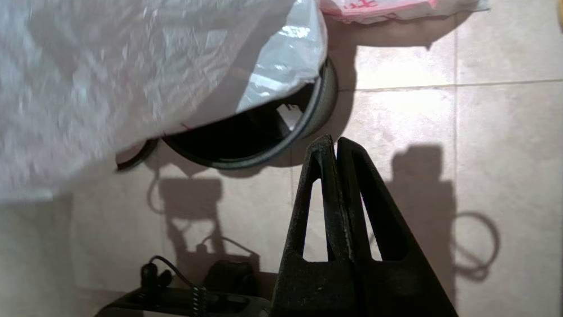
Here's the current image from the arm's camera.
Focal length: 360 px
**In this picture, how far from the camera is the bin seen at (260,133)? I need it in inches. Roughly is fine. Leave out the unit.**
27

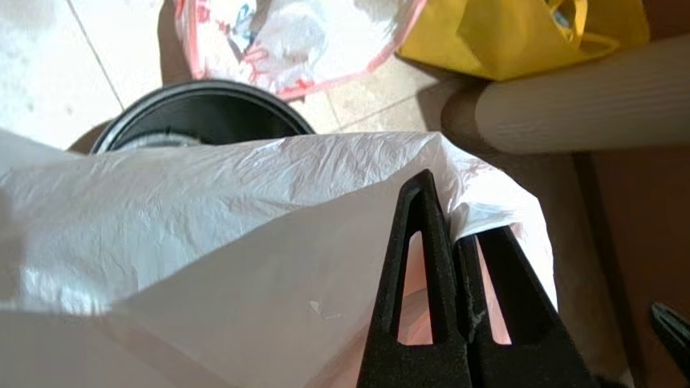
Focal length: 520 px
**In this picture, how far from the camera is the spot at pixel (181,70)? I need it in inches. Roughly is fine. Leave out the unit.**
32

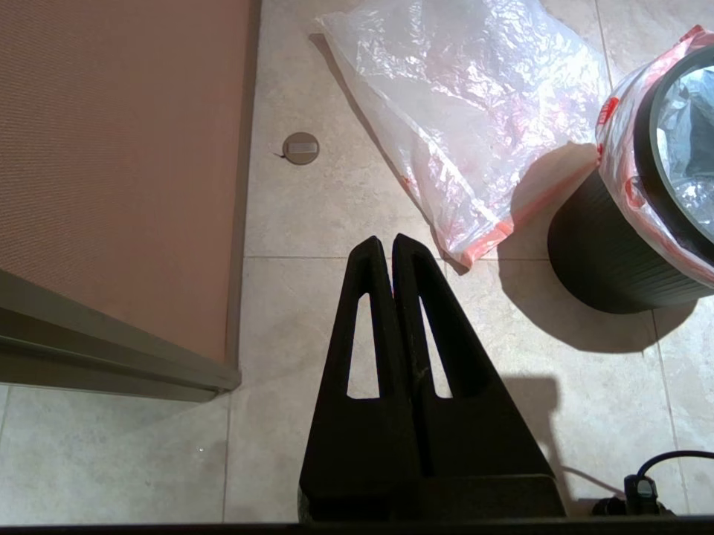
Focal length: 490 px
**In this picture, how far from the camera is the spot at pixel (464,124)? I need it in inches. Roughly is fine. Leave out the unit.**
31

